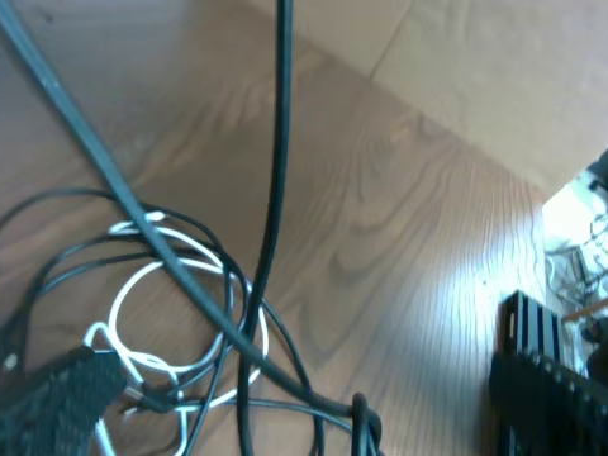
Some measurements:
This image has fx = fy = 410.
Between point (402, 217) and point (305, 383), the lens is nearest to point (305, 383).
From the viewpoint of this photo, point (208, 200) is 40.6 cm away.
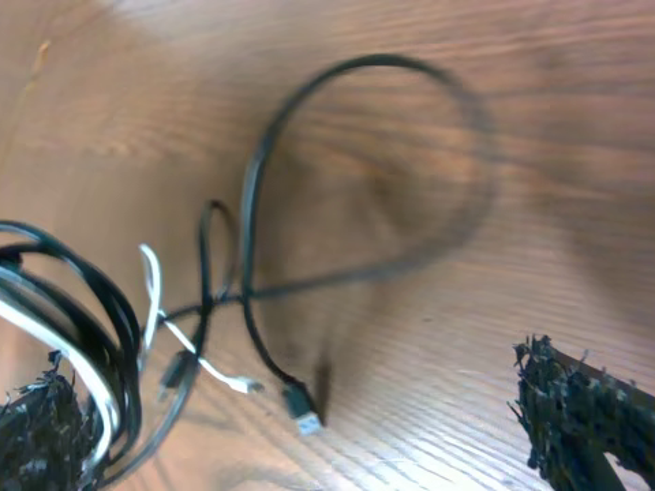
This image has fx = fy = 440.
Between point (429, 244) and point (22, 102), the lens is nearest to point (429, 244).
From the viewpoint of this photo, point (18, 422) is 7.2 cm away.
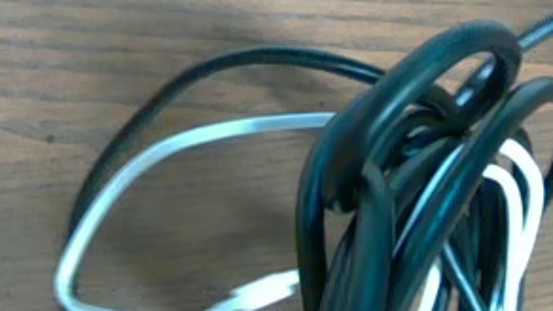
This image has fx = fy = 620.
Between point (107, 201) and point (389, 294), the lens is nearest to point (389, 294).
From the viewpoint of this photo, point (29, 91) is 26.3 cm away.
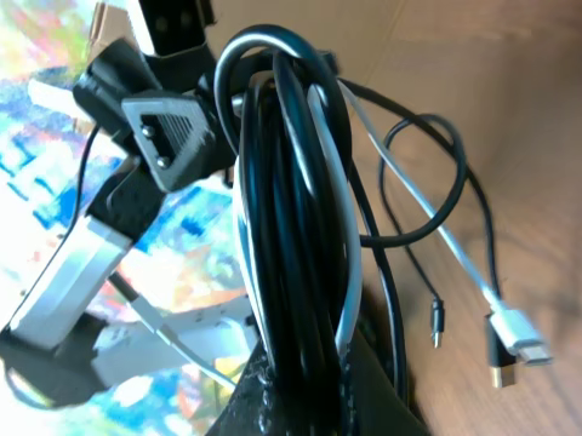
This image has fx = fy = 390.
Between point (559, 160) and point (286, 315), the lens is nearest to point (286, 315).
From the viewpoint of this photo, point (12, 258) is 104.9 cm away.
